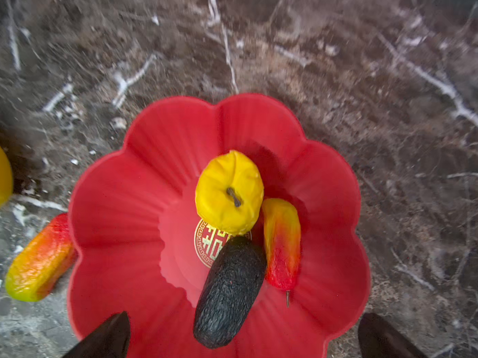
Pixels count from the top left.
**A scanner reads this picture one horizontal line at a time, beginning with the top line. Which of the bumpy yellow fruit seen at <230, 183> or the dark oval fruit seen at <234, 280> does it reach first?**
the bumpy yellow fruit

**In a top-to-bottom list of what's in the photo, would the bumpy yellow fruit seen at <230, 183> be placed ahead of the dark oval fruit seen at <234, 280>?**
yes

